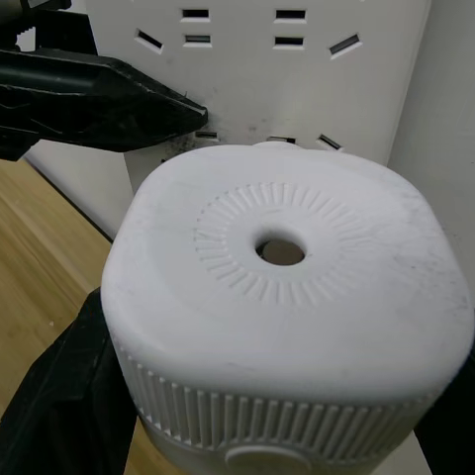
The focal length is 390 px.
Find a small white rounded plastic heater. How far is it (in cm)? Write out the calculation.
Pixel: (289, 311)
Edges: (104, 309), (472, 309)
Apparent size = 472 − 104 = 368 px
Actual size ≈ 5.8 cm
Depth = focal length × actual size / apparent size = 390 × 5.8 / 368 = 6.1 cm
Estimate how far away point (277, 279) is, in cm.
6.3
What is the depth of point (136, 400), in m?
0.066
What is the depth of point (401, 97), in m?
0.109
